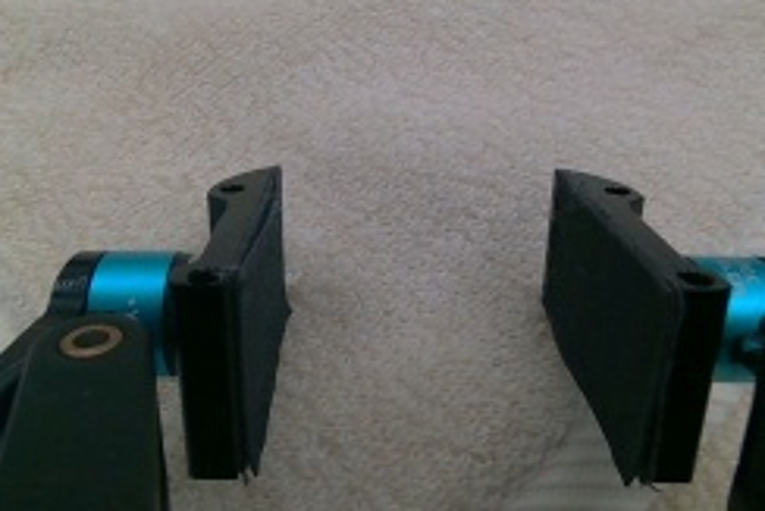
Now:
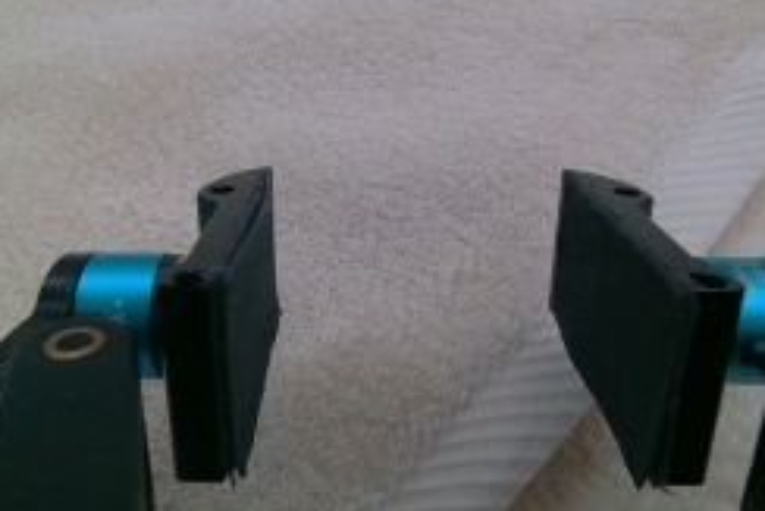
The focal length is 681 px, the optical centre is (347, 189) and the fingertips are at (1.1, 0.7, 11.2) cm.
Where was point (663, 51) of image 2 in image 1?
out of view
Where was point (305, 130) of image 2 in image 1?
[386, 110]
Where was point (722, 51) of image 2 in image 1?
out of view
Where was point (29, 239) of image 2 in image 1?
[73, 207]
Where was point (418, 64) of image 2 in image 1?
[512, 46]
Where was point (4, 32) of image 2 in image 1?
out of view
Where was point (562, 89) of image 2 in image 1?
[672, 89]
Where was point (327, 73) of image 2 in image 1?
[411, 48]
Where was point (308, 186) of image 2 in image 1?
[389, 174]
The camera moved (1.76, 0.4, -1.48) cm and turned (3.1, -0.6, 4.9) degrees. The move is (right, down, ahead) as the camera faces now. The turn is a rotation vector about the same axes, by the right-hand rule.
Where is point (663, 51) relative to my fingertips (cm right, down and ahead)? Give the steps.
Match in image 1: out of view, so can't triangulate
Estimated depth ≈ 15.7 cm
Right of the camera = (x − centre x) × depth / focal length = (663 − 347) × 15.7 / 681 = 7.3 cm
Down from the camera = (y − centre y) × depth / focal length = (51 − 189) × 15.7 / 681 = -3.2 cm
Offset = (right, down, depth) − fingertips = (7.3, -3.2, 15.7) − (1.1, 0.7, 11.2) = (6.2, -3.9, 4.5) cm
Between the fingers? no
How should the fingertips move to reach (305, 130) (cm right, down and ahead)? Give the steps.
Match in image 1: (386, 110)
Lens distortion: small
With the camera's turn undone = (386, 110) rotated by (-3.1, 0.6, -4.9) degrees = (388, 144)
Disparity in x = 388 − 305 = 83 px
Pixels from centre = 388 − 347 = 41 px
Depth = (focal length × move right − pixels from centre × move ahead) / disparity = (681 × 1.76 − 41 × (-1.48)) / 83 = (1198.56 − (-60.68)) / 83 = 1259.24 / 83 = 15.2 cm
Right of the camera = (x − centre x) × depth / focal length = (305 − 347) × 15.2 / 681 = -0.9 cm
Down from the camera = (y − centre y) × depth / focal length = (130 − 189) × 15.2 / 681 = -1.3 cm
Offset = (right, down, depth) − fingertips = (-0.9, -1.3, 15.2) − (1.1, 0.7, 11.2) = (-2.0, -2.0, 4.0) cm
Between the fingers? no
